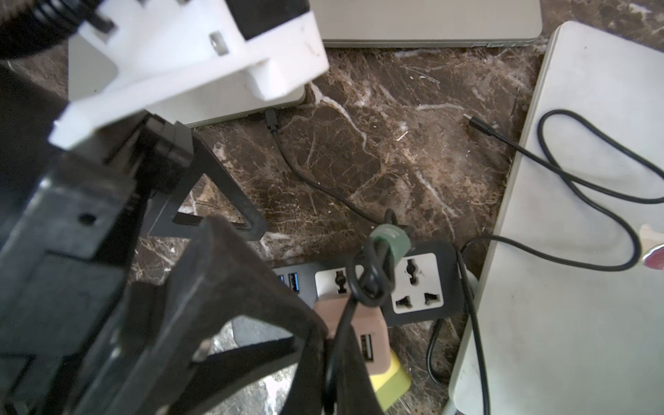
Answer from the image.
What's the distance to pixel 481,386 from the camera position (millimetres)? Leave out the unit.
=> 156
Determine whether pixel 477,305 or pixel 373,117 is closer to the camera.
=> pixel 477,305
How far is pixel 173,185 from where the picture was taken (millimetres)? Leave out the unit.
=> 101
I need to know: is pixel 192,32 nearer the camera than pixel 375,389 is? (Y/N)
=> Y
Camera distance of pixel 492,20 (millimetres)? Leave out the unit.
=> 201
